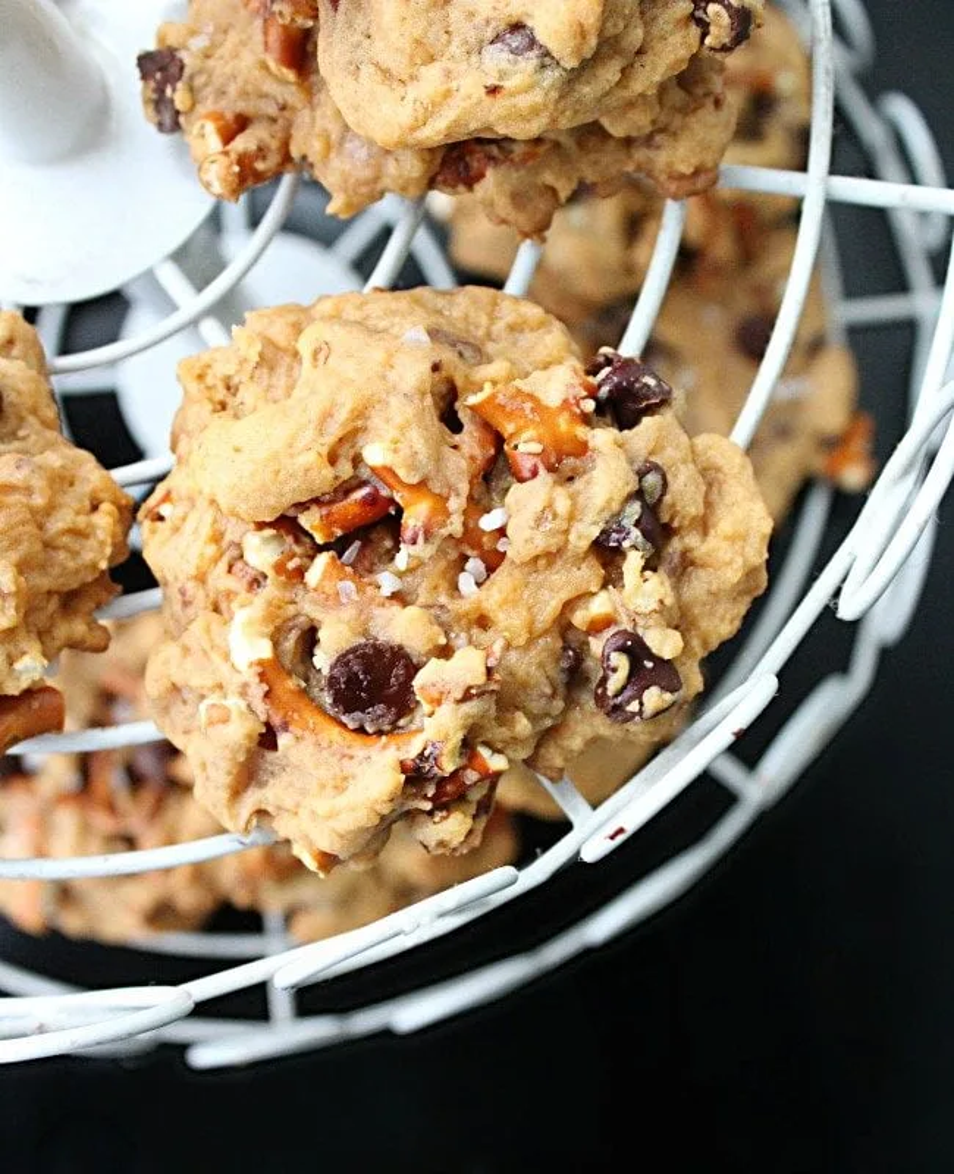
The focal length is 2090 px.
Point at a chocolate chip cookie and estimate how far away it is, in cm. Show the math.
Location: (427, 562)
Edge pixels: (150, 664), (740, 452)
Size in the image = sqrt((740 - 150)^2 + (664 - 452)^2) = 627 px
Actual size: about 7.0 cm
Distance from the camera = focal length * actual size / size in the image = 2090 * 7.0 / 627 = 23.3 cm
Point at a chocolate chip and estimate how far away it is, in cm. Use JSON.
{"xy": [639, 517], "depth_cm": 23.3}
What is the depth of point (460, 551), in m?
0.235
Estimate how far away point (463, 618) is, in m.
0.233
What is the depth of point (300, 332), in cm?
24.4
